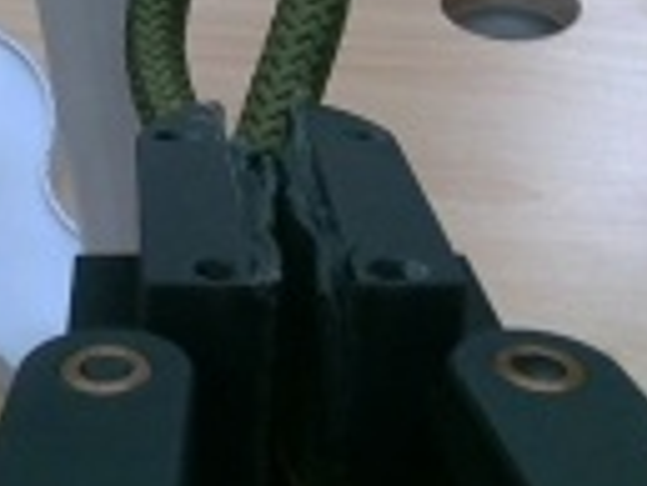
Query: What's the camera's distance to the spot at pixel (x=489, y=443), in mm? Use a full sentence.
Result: The spot at pixel (x=489, y=443) has a depth from the camera of 71mm.
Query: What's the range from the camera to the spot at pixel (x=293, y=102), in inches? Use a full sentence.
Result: From the viewpoint of this photo, the spot at pixel (x=293, y=102) is 4.8in away.
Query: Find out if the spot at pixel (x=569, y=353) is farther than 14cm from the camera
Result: No.
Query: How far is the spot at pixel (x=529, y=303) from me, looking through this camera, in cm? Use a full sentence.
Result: Along the camera's viewing axis, the spot at pixel (x=529, y=303) is 30.0cm out.
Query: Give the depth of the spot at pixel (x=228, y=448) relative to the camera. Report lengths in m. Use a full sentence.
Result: Measured from the camera, the spot at pixel (x=228, y=448) is 0.083m away.
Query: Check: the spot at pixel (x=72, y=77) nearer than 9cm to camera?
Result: No.
